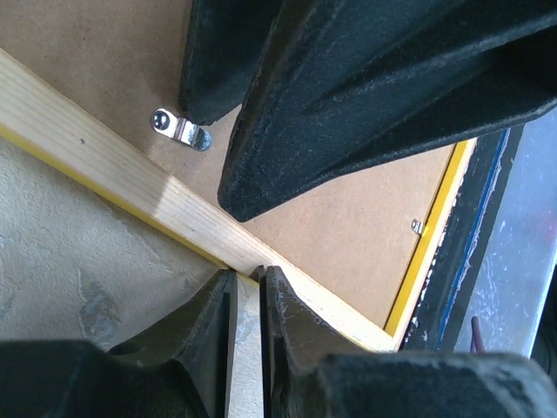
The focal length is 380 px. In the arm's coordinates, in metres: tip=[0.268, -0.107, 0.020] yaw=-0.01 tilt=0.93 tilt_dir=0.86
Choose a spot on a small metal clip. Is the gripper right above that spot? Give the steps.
Small metal clip: at (170, 125)
Where the gripper would land: (249, 275)
Error right in the image ≈ -0.030 m
Error up in the image ≈ 0.057 m
Image right, in the arm's axes = (cos(yaw), sin(yaw)) = (cos(-0.01), sin(-0.01)) = (1.000, -0.010)
Image up, in the arm's axes = (-sin(yaw), cos(yaw)) = (0.010, 1.000)
Move = error right × image right + error up × image up = -0.030 × (1.000, -0.010) + 0.057 × (0.010, 1.000) = (-0.029, 0.057) m
Target = tip + move = (0.268, -0.107) + (-0.029, 0.057) = (0.239, -0.050) m
Length of the move = √((-0.029)² + 0.057²) = 0.064 m
Lined up (within 0.02 m)? 0.064 ≥ 0.02, so no
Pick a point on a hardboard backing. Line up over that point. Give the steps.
Hardboard backing: at (101, 47)
Where the gripper would land: (249, 275)
Error right in the image ≈ -0.050 m
Error up in the image ≈ 0.079 m
Image right, in the arm's axes = (cos(yaw), sin(yaw)) = (cos(-0.01), sin(-0.01)) = (1.000, -0.010)
Image up, in the arm's axes = (-sin(yaw), cos(yaw)) = (0.010, 1.000)
Move = error right × image right + error up × image up = -0.050 × (1.000, -0.010) + 0.079 × (0.010, 1.000) = (-0.049, 0.080) m
Target = tip + move = (0.268, -0.107) + (-0.049, 0.080) = (0.219, -0.027) m
Length of the move = √((-0.049)² + 0.080²) = 0.094 m
Lined up to begin with (within 0.02 m)? 0.094 ≥ 0.02, so no
